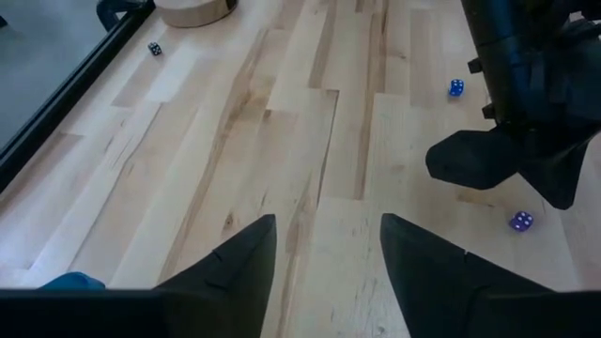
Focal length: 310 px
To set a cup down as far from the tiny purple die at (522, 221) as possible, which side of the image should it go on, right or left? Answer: left
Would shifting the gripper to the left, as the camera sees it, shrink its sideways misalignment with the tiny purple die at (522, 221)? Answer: no
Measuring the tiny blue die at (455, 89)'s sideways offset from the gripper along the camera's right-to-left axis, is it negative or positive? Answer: negative
